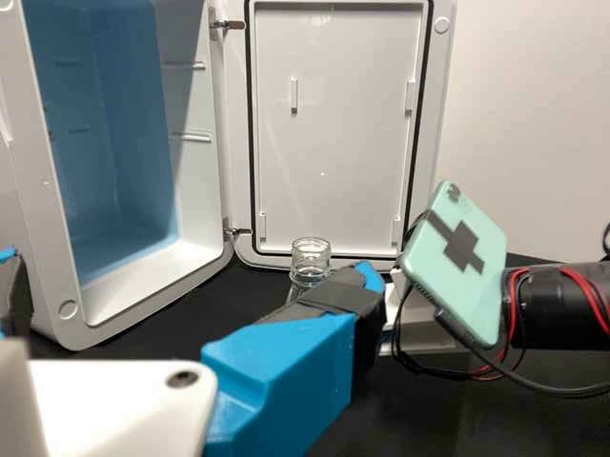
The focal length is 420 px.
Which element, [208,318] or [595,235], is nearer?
[208,318]

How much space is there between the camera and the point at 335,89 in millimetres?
506

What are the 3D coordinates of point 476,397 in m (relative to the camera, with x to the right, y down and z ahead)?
(0.152, 0.148, 0.380)

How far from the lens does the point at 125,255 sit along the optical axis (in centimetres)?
56.9

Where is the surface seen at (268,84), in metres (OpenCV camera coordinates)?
(-0.041, -0.174, 0.510)

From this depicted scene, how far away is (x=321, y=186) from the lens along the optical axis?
54.9 cm

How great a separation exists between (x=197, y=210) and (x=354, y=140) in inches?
9.08

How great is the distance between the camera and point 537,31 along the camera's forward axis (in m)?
0.549

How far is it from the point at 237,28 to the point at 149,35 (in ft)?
0.405

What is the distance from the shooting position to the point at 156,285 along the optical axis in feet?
1.656

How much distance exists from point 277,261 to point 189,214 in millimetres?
139

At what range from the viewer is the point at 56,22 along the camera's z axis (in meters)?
0.543

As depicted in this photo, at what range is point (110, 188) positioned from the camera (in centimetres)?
64.2

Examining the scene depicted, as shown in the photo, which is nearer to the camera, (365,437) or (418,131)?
(365,437)

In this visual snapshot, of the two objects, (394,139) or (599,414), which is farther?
(394,139)

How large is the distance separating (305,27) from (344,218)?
23.3 centimetres

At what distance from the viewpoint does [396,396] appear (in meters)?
0.378

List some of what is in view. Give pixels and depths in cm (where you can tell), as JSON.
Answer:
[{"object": "incubator door", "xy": [333, 124], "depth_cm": 52.0}, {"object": "clear glass flask", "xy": [311, 258]}, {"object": "open white incubator", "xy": [39, 189], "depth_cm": 36.3}, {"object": "mint-green phone", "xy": [456, 262]}]
